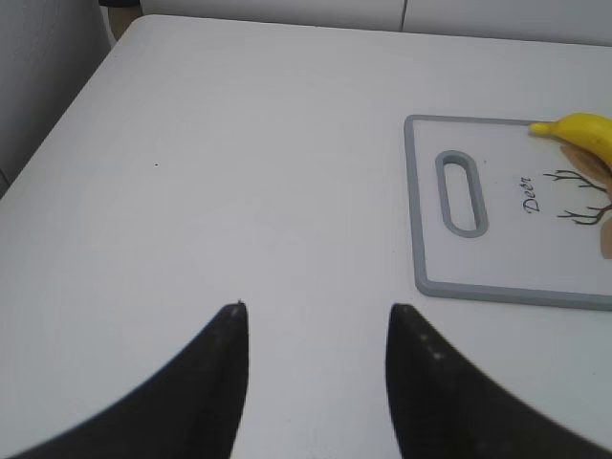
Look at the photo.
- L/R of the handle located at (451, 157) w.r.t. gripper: right
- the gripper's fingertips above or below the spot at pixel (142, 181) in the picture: below
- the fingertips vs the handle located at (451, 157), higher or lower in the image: lower
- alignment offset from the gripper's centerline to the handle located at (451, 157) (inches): right by 5.6 and down by 1.6
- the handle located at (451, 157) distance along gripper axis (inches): 14.8
